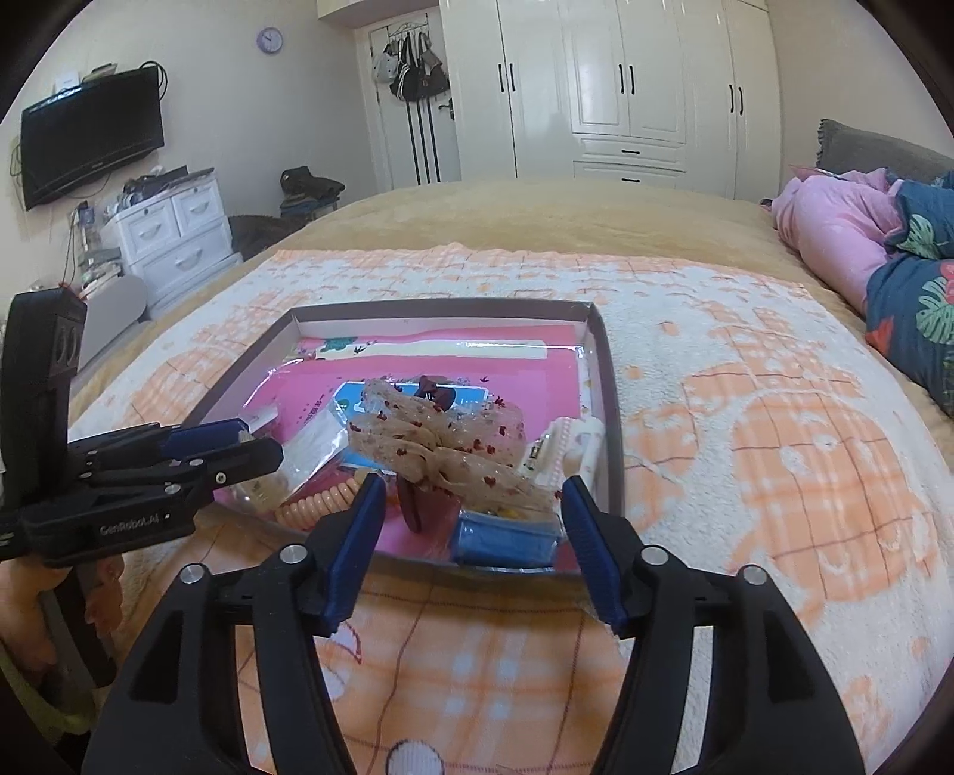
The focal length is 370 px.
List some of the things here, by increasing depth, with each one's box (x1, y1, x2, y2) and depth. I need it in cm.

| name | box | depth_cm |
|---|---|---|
| beige spiral hair tie | [275, 469, 370, 531] | 18.3 |
| clear plastic packet | [228, 402, 348, 516] | 22.0 |
| pink box | [184, 299, 624, 565] | 29.3 |

